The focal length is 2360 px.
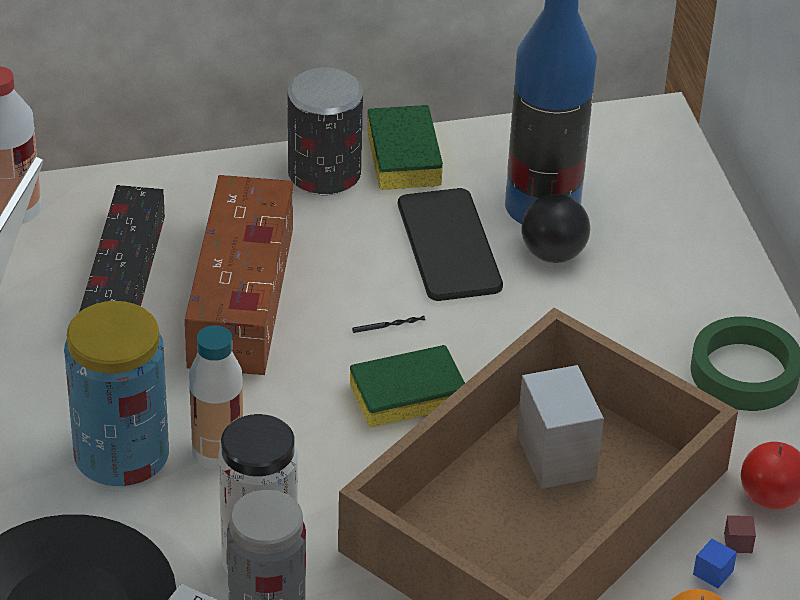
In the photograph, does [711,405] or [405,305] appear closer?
[711,405]

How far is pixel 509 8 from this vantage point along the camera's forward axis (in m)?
2.471

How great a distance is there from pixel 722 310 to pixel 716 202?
6.30 inches

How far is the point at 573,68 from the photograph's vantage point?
2.208m

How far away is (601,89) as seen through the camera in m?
2.576

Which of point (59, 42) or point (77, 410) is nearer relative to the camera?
point (77, 410)

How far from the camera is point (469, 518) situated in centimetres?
204.6

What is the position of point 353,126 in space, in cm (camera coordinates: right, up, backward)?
(-4.6, 17.0, -231.5)

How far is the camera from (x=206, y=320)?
213.3 cm

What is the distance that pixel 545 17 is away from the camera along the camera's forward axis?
219.7cm

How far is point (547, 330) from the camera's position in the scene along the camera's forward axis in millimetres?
2127

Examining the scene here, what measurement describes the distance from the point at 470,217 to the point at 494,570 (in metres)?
0.453

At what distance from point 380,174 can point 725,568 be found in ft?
1.927

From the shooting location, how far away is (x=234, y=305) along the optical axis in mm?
2149

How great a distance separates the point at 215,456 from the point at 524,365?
28.9cm

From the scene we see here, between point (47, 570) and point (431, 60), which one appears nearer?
point (47, 570)

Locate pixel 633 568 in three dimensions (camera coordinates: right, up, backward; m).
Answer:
(0.199, -0.229, -2.014)
